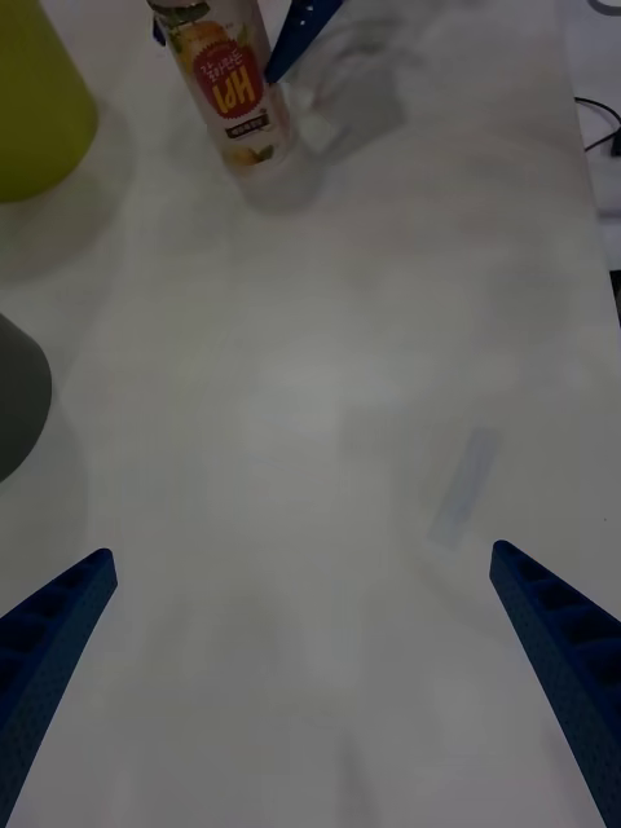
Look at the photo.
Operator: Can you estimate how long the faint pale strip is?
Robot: Estimated 8.2 cm.
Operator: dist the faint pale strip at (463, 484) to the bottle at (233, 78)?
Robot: Estimated: 32.2 cm.
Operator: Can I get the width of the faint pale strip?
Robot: I'd put it at 1.9 cm.
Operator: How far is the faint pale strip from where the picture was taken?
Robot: 33.1 cm from the camera.
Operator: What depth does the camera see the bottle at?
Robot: The depth is 35.3 cm.
